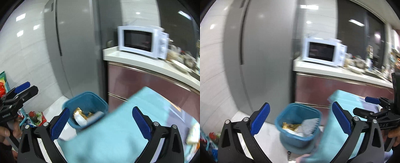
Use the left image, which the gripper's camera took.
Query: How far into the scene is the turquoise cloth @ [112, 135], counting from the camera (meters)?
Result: It's 0.19 meters away.
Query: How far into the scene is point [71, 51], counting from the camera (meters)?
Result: It's 0.62 meters away.
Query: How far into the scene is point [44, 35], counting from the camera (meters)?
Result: It's 0.74 meters away.
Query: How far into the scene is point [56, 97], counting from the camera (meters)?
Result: It's 1.32 meters away.
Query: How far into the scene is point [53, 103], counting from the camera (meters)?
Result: It's 1.28 meters away.
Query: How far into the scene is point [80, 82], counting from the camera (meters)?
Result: It's 0.79 meters away.
